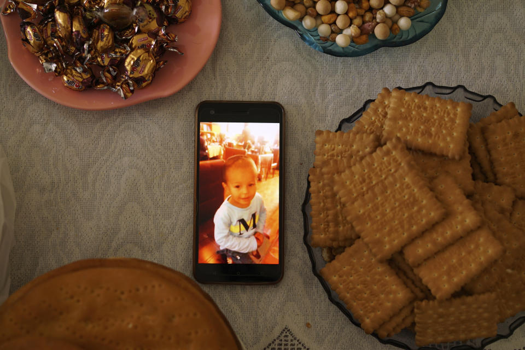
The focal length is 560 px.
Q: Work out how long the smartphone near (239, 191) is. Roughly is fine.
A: 14 centimeters.
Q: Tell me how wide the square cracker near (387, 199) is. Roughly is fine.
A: 6 centimeters.
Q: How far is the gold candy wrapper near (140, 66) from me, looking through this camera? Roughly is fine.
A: 42 centimeters.
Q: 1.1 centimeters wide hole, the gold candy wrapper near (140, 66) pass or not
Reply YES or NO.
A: NO.
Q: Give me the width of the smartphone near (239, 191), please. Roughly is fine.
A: 7 centimeters.
